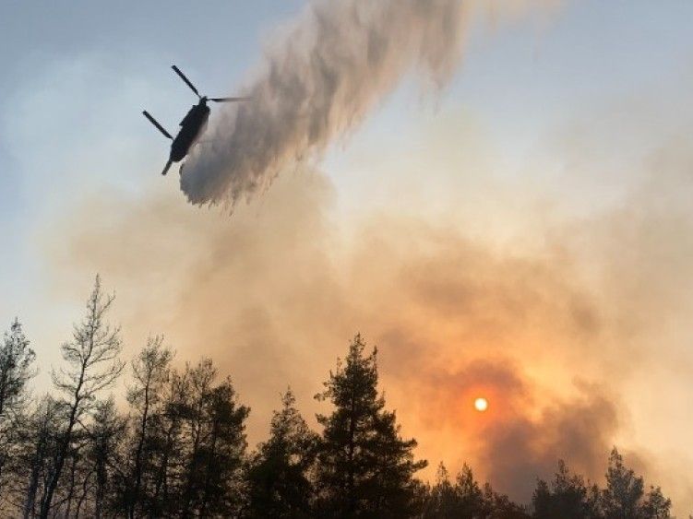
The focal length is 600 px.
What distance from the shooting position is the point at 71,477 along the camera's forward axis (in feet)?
156

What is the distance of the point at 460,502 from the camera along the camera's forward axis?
196 feet

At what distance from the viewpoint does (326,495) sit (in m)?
33.6

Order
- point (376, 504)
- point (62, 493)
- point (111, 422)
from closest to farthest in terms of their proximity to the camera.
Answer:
point (376, 504) → point (111, 422) → point (62, 493)

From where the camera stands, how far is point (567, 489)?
74273 millimetres

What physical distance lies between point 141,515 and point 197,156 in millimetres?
21381

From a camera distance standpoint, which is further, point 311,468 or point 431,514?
point 431,514

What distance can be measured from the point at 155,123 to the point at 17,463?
24785 mm

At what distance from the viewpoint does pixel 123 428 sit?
34.9 meters

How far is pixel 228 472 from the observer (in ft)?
117

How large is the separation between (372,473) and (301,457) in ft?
14.9

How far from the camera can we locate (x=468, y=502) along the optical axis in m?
60.8

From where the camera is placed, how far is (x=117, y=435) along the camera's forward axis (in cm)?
3839

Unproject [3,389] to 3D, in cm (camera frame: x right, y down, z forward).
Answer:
(-1650, 628, 3018)

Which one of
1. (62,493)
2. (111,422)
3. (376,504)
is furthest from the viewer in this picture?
(62,493)

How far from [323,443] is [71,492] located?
23.3m

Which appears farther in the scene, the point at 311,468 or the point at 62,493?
the point at 62,493

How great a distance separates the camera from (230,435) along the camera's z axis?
120 feet

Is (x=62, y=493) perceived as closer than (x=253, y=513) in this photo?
No

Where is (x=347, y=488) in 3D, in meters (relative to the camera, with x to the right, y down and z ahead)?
(0.08, 12.45, 32.76)

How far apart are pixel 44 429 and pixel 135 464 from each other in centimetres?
509

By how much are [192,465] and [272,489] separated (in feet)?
15.7

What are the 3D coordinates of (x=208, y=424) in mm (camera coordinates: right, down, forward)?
(-8100, 9734, 36035)
